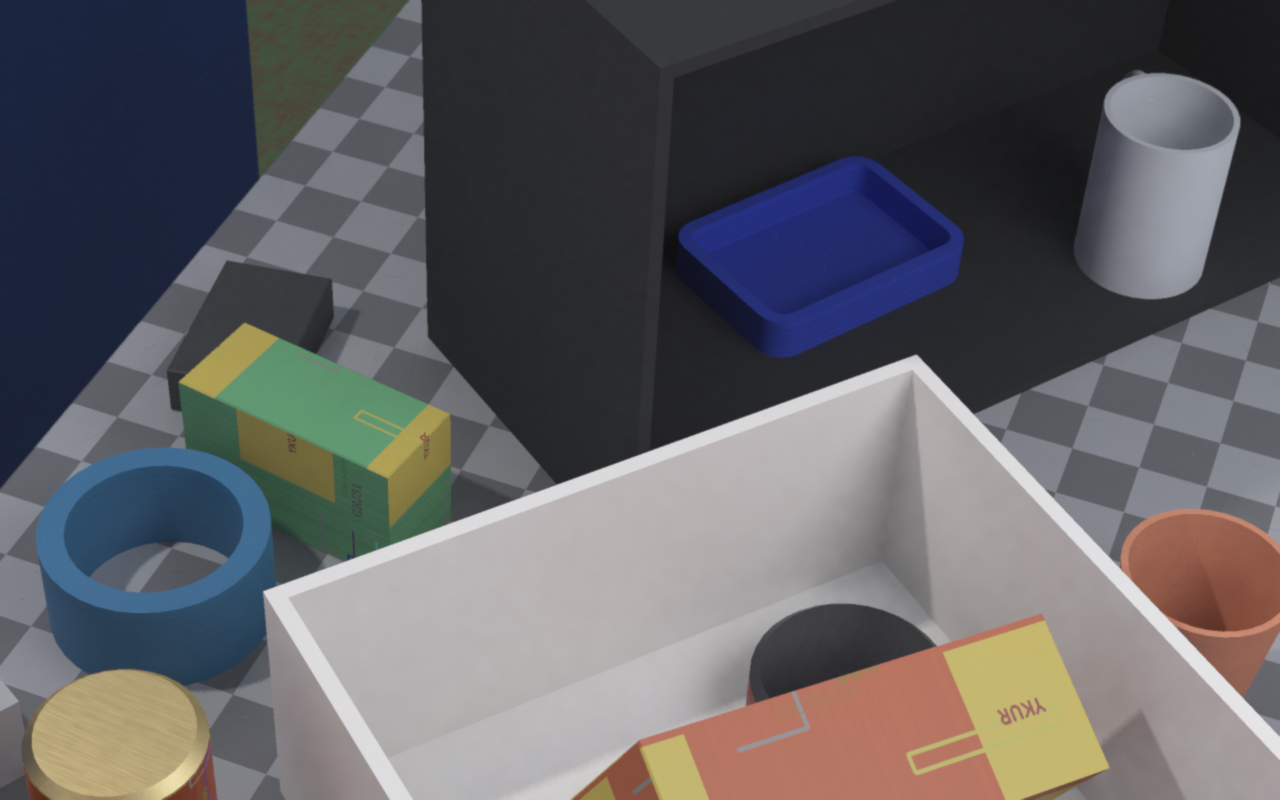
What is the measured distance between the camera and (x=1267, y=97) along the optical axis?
1.368 meters

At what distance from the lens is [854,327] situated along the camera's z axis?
1.237 metres

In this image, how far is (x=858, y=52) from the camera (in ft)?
4.208

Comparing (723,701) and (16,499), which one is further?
(16,499)

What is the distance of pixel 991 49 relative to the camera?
4.410 feet

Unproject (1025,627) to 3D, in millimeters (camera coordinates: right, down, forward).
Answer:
(146, 86, 932)

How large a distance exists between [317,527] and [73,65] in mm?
552

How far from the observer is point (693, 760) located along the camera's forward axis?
34.05 inches

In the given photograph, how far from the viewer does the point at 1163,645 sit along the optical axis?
94.1cm

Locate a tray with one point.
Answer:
(818, 255)

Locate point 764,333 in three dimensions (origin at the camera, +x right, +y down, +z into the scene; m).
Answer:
(0.061, -0.033, 1.211)

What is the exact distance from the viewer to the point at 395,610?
970mm

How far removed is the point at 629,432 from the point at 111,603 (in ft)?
0.755

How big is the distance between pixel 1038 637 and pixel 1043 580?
0.245 ft

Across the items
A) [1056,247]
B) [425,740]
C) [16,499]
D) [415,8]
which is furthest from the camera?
[415,8]

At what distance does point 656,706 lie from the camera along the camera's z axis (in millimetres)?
1054

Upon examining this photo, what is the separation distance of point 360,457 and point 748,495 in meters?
0.169

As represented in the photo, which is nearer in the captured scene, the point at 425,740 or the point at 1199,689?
the point at 1199,689
